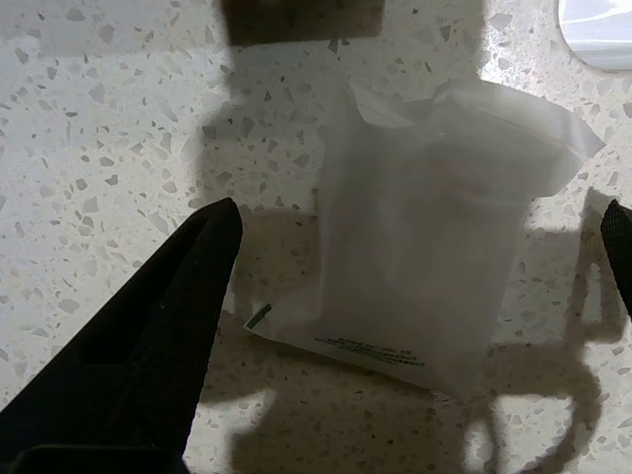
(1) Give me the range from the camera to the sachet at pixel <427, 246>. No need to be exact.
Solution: 118 millimetres
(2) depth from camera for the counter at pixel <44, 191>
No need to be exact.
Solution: 153 millimetres
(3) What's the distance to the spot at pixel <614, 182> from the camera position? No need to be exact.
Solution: 125 millimetres
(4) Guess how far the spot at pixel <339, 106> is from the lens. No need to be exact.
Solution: 126 millimetres
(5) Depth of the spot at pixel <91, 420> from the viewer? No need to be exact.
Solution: 76 millimetres
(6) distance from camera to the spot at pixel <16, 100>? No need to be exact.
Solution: 146 millimetres
